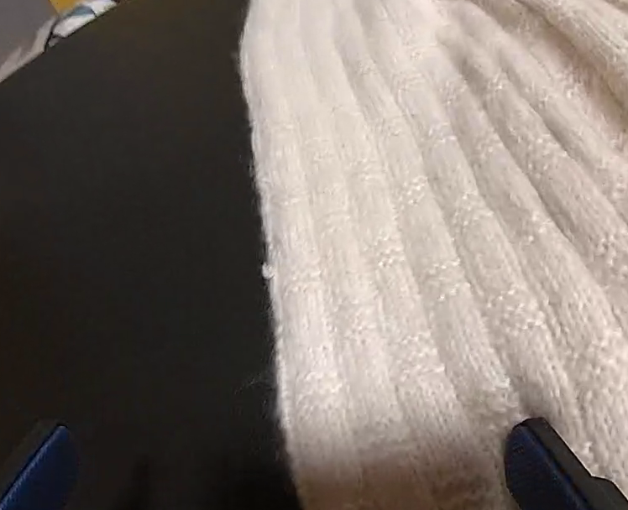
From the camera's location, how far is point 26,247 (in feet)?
0.837

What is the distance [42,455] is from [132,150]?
0.655 ft

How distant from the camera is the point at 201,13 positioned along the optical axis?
342 millimetres

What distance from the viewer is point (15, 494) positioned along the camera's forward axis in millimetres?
79

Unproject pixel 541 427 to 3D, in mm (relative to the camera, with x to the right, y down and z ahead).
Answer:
(49, 36, 99)

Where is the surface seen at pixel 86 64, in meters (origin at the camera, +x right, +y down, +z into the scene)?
(-0.191, -0.164, 0.388)

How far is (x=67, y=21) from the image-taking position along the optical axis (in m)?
0.828

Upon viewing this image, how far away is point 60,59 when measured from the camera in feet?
1.438

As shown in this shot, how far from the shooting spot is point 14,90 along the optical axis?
459 mm

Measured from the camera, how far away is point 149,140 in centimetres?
25.9

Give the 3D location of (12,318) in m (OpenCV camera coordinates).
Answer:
(-0.150, 0.031, 0.226)

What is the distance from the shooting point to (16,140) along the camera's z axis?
0.361 m

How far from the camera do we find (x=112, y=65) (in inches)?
13.97

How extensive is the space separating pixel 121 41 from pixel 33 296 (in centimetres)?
25.0
